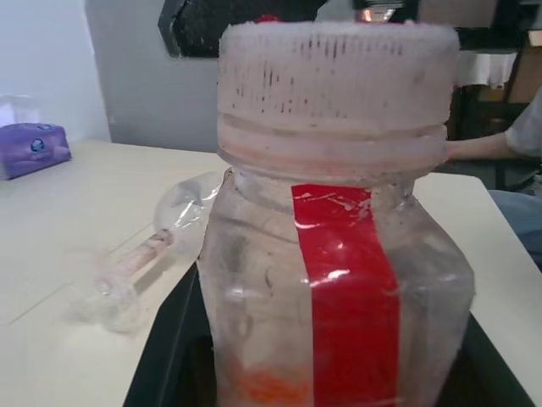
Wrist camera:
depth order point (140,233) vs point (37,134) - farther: Point (37,134).
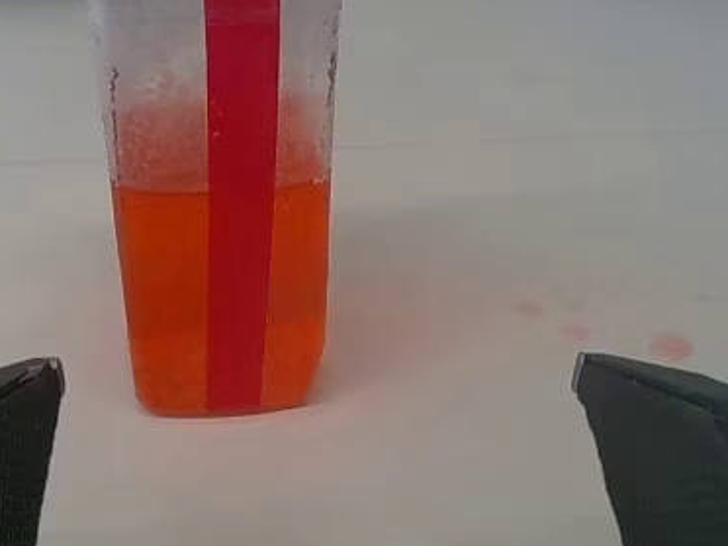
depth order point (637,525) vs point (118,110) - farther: Point (118,110).
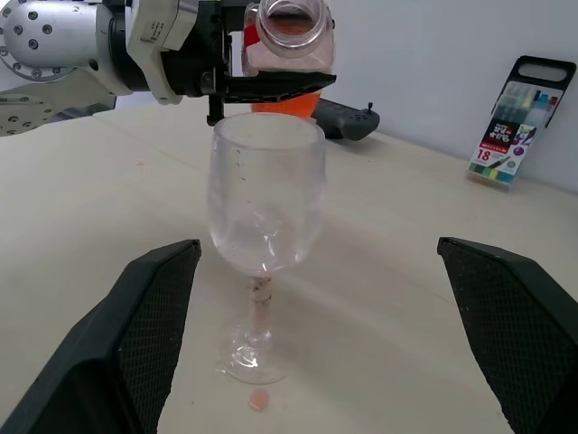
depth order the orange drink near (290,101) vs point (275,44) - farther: The orange drink near (290,101).
